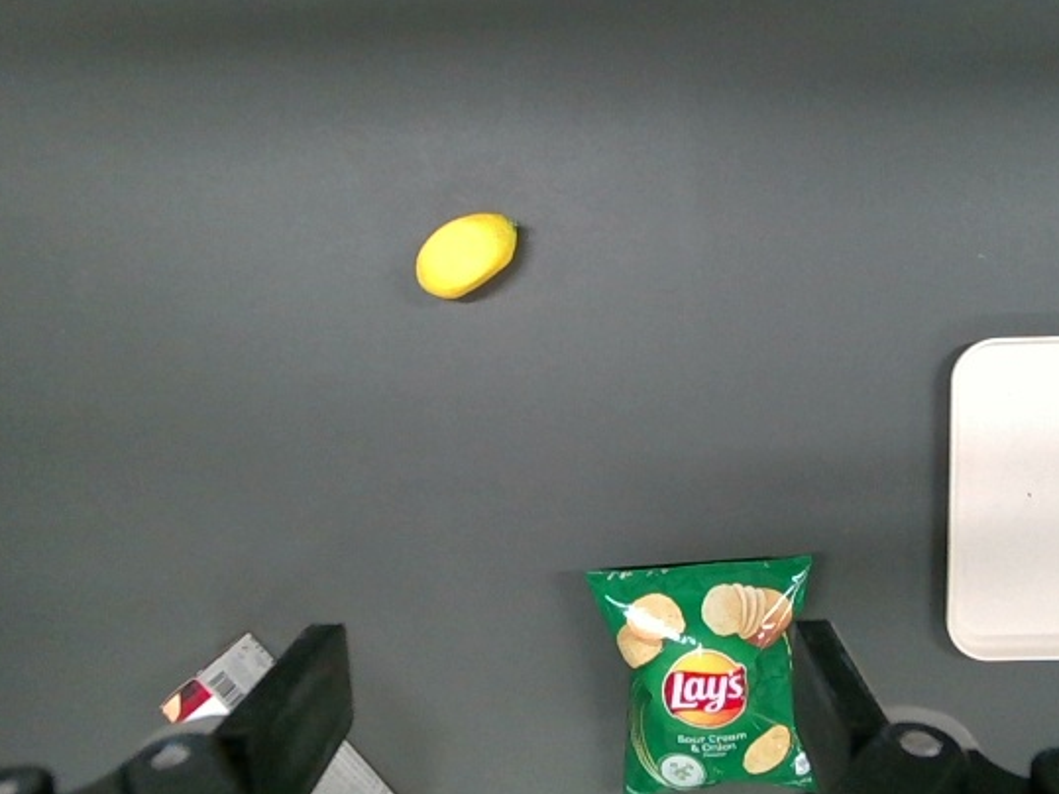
Question: For a person standing where the camera is and facing the same way, which hand, right or left, is nearer to the chip bag near (710, 671)?
Answer: right

Question: If the chip bag near (710, 671) were pushed to the left in the image, would it end up nearer the photo's centre?
Answer: yes

